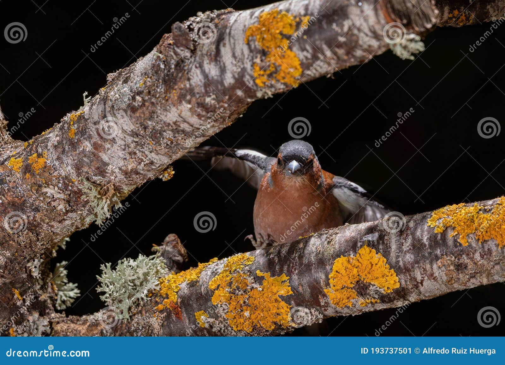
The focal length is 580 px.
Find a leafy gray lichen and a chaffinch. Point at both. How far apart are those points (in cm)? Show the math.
Leafy gray lichen: pixel (130, 281), depth ≈ 35.1 cm
Chaffinch: pixel (294, 192), depth ≈ 38.4 cm
Gap across the image ≈ 11.5 cm
Depth gap = 38.4 - 35.1 = 3.3 cm
Straight-line distance = sqrt(gap across the image^2 + depth gap^2) = sqrt(11.5^2 + 3.3^2) = 12.0 cm
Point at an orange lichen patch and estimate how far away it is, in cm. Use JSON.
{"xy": [251, 296], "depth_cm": 31.4}
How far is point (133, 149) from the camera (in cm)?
28.9
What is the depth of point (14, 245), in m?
0.33
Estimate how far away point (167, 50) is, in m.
0.27
